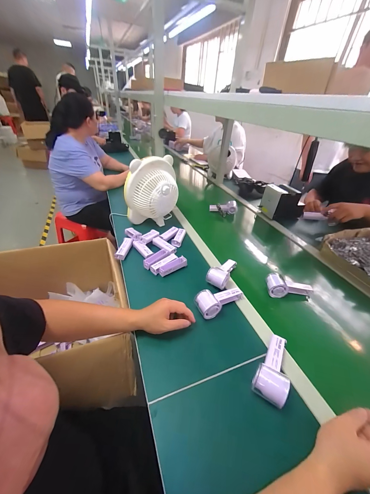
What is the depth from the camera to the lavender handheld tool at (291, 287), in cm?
63.7
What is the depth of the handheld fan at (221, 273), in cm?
68.8
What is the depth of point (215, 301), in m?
0.559
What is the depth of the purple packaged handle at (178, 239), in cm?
83.7
